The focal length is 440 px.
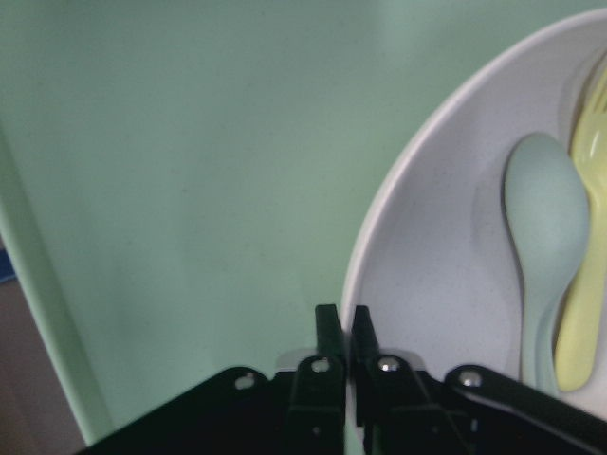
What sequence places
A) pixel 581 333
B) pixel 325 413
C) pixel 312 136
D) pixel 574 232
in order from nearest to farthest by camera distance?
1. pixel 325 413
2. pixel 312 136
3. pixel 574 232
4. pixel 581 333

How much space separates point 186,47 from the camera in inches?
5.44

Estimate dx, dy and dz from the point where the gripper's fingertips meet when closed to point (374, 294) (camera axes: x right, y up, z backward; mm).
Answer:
(13, 12, -12)

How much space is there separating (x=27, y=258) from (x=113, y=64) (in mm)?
64

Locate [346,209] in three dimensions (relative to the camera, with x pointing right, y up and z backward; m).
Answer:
(0.014, 0.006, -0.171)

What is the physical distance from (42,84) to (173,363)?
99mm

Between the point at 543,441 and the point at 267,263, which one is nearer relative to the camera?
the point at 543,441

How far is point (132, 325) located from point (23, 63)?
0.086 metres

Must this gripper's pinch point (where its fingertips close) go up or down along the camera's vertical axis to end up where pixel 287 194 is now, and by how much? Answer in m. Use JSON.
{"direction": "up", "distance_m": 0.050}

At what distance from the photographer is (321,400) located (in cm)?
9.9

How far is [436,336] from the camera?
19.1cm

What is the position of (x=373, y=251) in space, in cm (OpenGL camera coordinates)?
(2.3, -1.0, -16.4)

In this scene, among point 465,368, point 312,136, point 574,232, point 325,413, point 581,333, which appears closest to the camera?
point 325,413

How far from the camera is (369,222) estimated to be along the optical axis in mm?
160

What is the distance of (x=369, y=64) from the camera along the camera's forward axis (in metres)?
0.162

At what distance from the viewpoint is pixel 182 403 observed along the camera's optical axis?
99 mm

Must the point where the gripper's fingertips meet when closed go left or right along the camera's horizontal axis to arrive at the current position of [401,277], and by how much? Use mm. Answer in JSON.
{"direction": "right", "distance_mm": 24}

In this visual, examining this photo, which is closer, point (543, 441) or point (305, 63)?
point (543, 441)

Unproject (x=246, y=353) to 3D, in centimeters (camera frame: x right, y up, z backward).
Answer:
(-2.5, -4.8, -16.7)

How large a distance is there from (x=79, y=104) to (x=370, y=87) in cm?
9.8

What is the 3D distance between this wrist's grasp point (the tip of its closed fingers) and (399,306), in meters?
0.032

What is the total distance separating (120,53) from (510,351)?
0.660 feet

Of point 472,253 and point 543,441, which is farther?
point 472,253

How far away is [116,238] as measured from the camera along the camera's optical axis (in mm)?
141

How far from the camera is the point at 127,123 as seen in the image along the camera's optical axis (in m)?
0.136

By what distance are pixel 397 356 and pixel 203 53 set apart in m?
0.109

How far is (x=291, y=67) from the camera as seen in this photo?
153mm
